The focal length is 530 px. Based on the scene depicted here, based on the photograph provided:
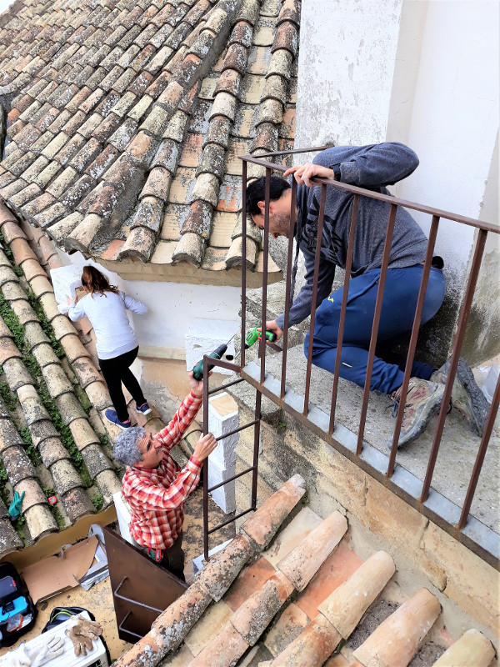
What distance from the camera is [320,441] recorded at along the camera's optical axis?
2379mm

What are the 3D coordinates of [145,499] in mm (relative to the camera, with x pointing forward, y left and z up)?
(3000, 587, -933)

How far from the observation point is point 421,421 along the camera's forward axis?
1881mm

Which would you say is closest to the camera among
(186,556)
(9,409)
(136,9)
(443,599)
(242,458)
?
(443,599)

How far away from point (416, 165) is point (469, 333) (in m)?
0.90

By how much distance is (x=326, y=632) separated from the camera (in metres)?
1.99

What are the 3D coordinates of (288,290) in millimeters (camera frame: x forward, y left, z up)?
(2070, -150, 166)

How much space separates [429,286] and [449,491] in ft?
2.52

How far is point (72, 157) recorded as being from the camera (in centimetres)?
512

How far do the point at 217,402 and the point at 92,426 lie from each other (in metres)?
1.44

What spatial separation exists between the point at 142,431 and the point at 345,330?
153cm

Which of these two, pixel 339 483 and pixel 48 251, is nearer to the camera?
pixel 339 483

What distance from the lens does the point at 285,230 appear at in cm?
238

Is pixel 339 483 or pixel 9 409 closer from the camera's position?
pixel 339 483

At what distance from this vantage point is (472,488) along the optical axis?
159cm

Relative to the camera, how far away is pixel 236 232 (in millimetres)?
3949

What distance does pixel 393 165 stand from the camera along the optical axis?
194 centimetres

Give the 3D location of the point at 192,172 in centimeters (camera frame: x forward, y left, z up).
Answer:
(441, 47, 133)

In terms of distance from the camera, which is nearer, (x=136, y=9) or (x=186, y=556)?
(x=186, y=556)

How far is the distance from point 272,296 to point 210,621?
197 cm

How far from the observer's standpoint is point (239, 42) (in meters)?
4.74

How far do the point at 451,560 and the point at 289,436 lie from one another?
0.89m

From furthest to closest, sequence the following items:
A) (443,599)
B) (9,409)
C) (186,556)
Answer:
1. (9,409)
2. (186,556)
3. (443,599)
